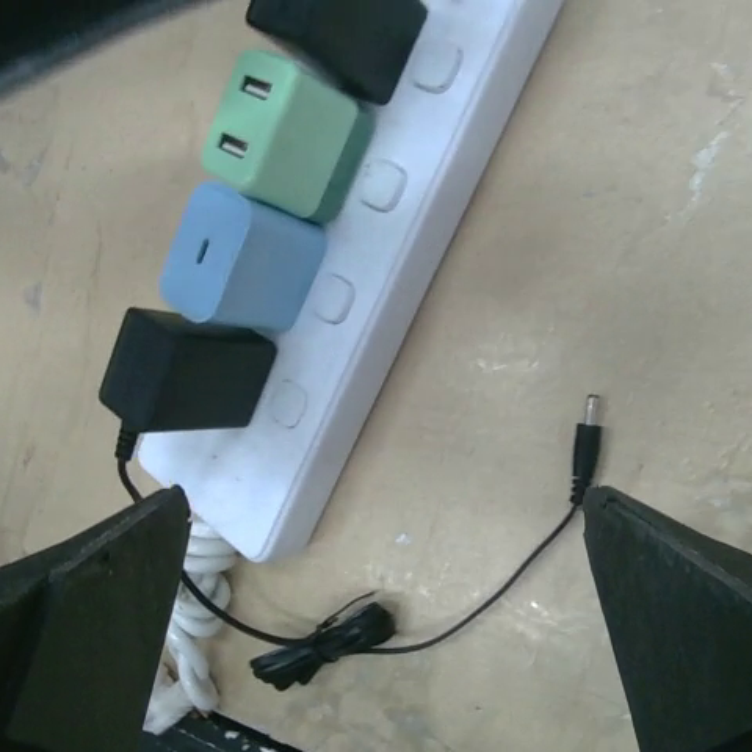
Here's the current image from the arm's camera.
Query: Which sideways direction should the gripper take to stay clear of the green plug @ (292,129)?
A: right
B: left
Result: A
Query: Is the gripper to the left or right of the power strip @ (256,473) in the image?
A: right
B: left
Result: A
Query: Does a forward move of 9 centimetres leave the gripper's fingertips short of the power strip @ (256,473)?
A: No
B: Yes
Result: A
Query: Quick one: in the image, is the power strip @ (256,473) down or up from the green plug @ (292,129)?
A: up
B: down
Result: B
